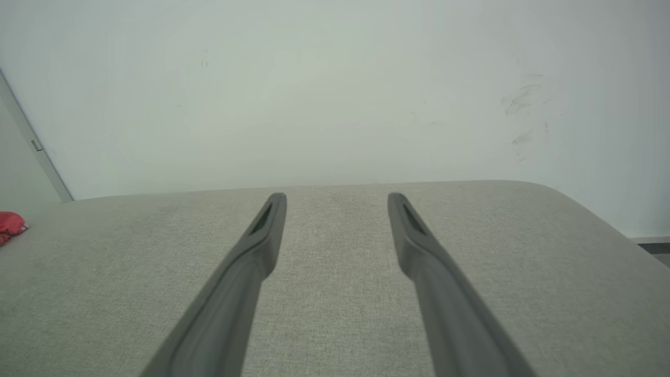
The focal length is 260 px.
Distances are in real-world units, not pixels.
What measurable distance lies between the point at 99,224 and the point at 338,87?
0.545m

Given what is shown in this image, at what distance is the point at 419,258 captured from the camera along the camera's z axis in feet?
0.252

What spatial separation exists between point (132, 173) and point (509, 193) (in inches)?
39.12

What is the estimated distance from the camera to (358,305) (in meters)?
0.246

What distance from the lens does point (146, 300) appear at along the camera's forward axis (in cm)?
26.8

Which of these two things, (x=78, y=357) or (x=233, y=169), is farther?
(x=233, y=169)

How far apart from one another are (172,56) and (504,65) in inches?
30.46

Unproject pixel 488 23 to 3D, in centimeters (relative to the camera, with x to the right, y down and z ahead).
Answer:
(31.6, -33.4, 51.2)

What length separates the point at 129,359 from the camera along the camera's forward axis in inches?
8.39

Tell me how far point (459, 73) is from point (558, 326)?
0.515 metres

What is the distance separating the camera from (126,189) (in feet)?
2.649

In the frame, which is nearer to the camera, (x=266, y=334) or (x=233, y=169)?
(x=266, y=334)

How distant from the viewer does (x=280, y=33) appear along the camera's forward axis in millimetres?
565

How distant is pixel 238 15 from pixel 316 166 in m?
0.392

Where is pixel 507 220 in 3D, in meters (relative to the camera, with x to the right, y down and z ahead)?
(0.243, 0.049, 0.353)

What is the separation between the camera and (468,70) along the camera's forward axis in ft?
1.820

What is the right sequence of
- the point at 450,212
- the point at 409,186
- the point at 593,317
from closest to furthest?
the point at 593,317
the point at 450,212
the point at 409,186

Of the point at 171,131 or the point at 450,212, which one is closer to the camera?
the point at 450,212

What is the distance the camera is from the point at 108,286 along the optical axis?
0.950 feet

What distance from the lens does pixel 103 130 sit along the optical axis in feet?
2.369

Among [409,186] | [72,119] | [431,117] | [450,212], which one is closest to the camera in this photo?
[450,212]

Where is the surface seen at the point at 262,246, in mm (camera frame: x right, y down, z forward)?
(-23, 20, 82)

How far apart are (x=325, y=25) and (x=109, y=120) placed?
666 mm
